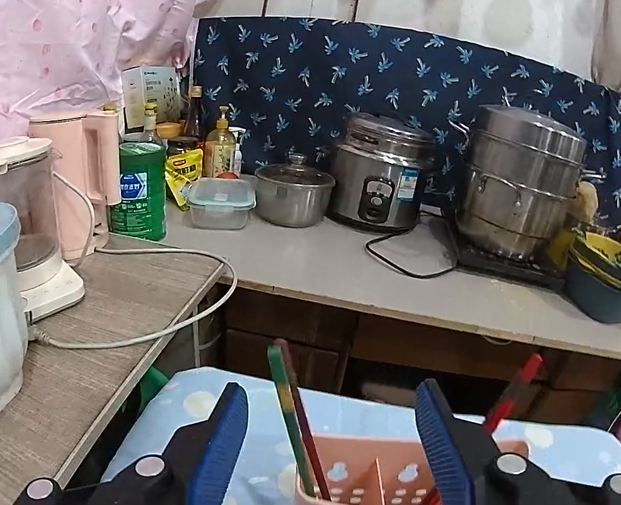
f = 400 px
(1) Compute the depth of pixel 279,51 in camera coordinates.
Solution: Roughly 41.8 in.
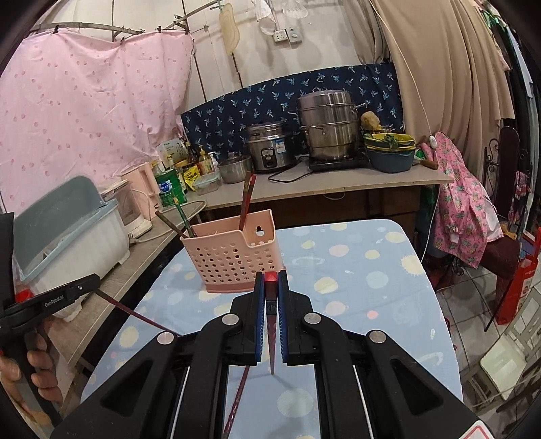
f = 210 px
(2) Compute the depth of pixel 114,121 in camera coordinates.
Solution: Roughly 28.0 in.
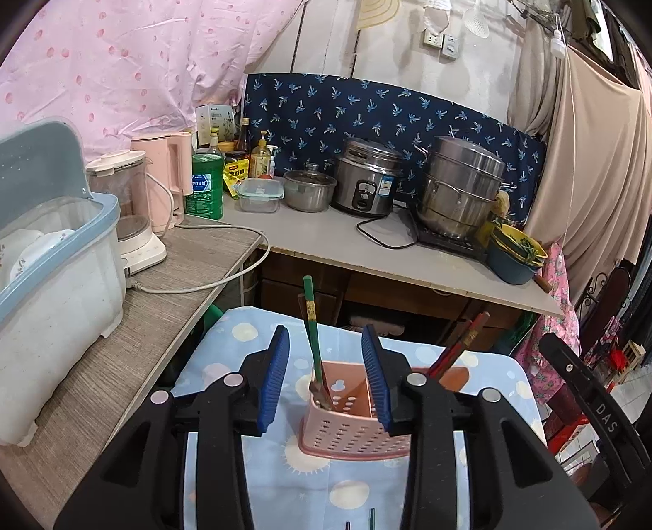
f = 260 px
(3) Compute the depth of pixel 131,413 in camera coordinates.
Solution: Roughly 8.0 in.
